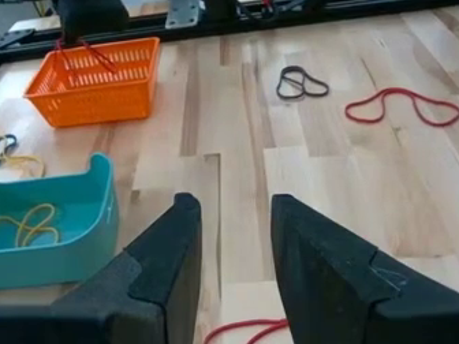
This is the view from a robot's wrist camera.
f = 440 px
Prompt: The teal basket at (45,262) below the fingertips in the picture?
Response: Yes.

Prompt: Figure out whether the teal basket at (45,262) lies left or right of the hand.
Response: Left.

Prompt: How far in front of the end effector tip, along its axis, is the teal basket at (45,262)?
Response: Approx. 177 mm.

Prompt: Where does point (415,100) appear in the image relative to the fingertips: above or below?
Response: Above.

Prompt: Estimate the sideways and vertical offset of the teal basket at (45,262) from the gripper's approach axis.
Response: Left by 122 mm; down by 144 mm.

